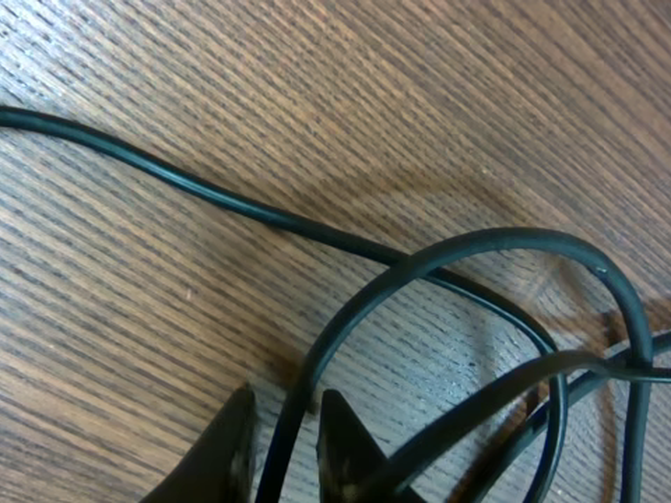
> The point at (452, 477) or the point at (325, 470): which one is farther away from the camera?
the point at (452, 477)
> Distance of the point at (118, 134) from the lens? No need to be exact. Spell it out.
eight centimetres
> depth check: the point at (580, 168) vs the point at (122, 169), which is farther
the point at (580, 168)
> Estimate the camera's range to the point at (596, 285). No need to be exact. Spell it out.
twelve centimetres
